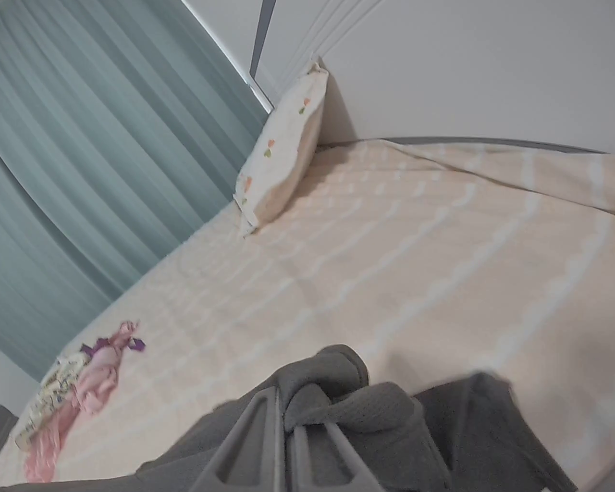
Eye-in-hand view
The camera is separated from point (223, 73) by 49.5in.
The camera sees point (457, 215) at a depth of 10.2in.
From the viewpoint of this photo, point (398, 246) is 10.9in away.
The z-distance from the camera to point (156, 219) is 55.2in.
